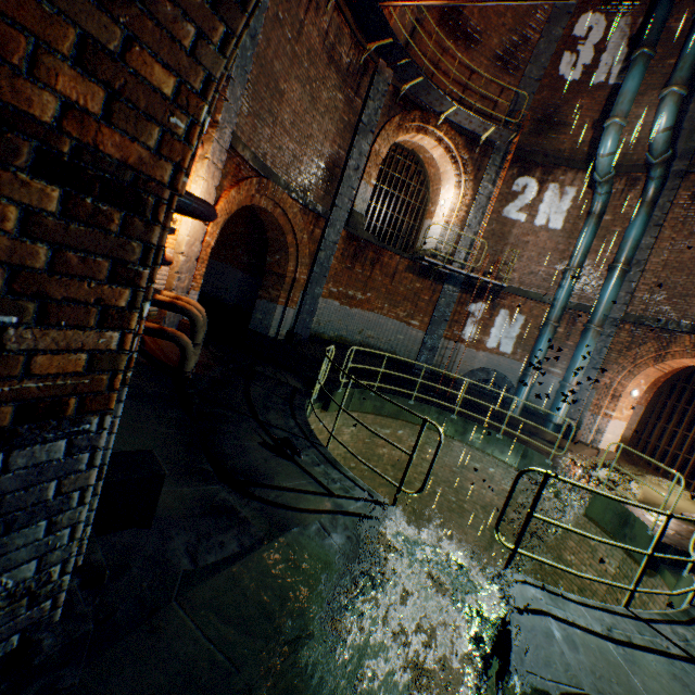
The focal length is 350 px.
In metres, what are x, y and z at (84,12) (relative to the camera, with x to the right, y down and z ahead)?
(-0.72, -0.92, 0.96)

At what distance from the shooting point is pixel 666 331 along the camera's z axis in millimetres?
10828

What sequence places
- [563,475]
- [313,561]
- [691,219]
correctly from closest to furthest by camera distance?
[313,561] → [563,475] → [691,219]

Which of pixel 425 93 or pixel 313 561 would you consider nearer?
pixel 313 561

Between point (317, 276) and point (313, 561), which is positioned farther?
point (317, 276)

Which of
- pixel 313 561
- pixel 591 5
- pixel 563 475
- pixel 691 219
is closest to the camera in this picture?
pixel 313 561

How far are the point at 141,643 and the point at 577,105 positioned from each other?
17.8 m

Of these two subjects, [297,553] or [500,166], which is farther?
[500,166]

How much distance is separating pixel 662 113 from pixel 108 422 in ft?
47.6

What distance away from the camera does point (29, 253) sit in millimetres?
1094

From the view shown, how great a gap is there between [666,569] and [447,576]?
6482 mm

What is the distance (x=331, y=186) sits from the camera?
11.4 metres

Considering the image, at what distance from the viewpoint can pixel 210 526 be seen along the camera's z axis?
9.59 feet

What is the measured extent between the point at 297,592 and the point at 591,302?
13.7 meters

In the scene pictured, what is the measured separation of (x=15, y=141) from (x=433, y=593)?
479 centimetres

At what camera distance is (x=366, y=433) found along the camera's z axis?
11.3 meters

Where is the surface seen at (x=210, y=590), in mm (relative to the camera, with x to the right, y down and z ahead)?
(-998, 1764, 2525)

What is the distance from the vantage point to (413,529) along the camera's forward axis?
39.0 feet

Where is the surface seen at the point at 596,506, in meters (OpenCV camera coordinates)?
(5.94, 3.79, 8.28)

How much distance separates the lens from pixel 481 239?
12.7 m

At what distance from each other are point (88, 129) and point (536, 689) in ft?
14.2

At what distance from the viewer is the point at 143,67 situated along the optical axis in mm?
1130

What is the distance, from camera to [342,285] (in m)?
13.0
